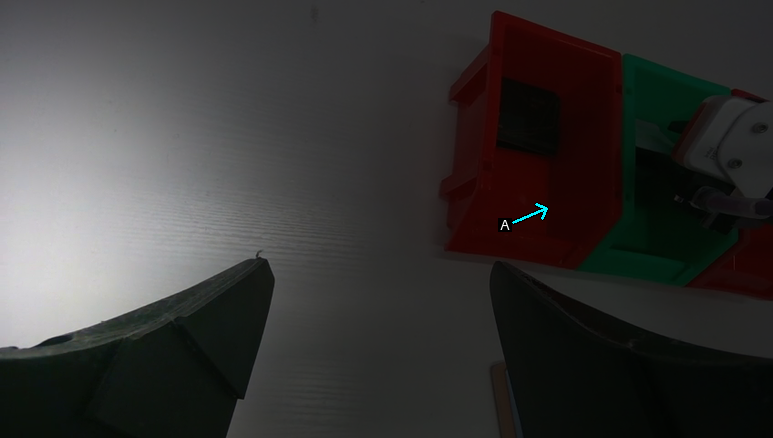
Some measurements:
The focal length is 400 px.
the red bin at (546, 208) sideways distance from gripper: Right: 14.7cm
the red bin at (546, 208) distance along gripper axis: 16.3cm
